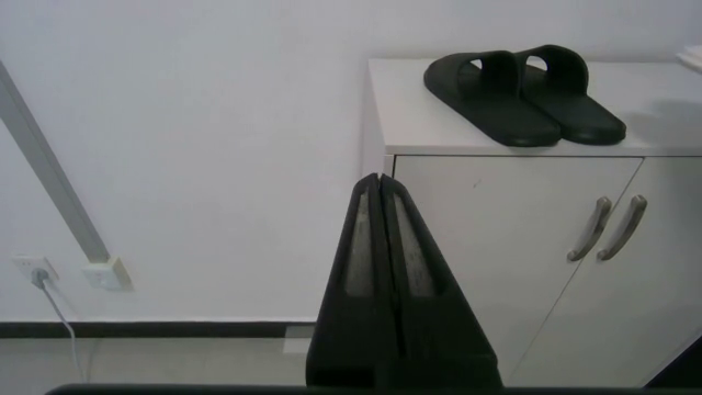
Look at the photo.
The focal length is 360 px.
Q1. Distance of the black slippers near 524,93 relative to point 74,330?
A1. 1244mm.

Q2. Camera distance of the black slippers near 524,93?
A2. 429mm.

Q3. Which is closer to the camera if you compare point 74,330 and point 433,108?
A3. Point 433,108.

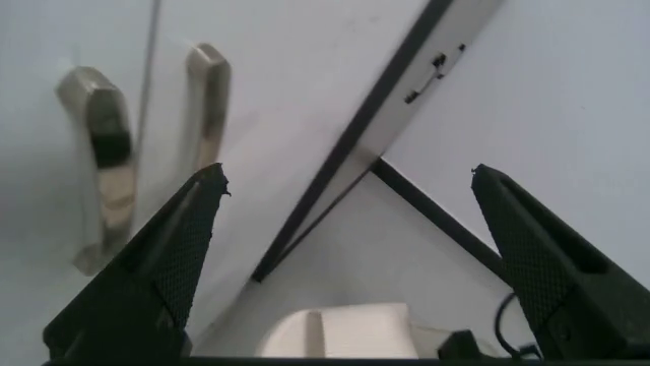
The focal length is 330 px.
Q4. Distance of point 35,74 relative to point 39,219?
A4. 56mm.

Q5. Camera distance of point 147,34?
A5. 123mm.

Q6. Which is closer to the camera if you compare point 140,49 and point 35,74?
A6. Point 35,74.

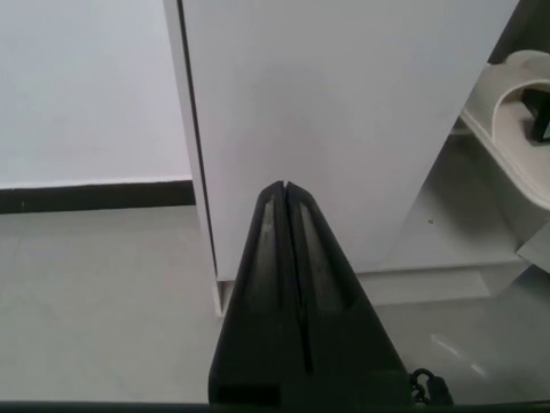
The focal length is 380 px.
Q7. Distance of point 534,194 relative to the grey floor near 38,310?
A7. 784mm.

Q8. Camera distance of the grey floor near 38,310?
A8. 666mm.

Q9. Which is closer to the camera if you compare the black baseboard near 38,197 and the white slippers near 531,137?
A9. The white slippers.

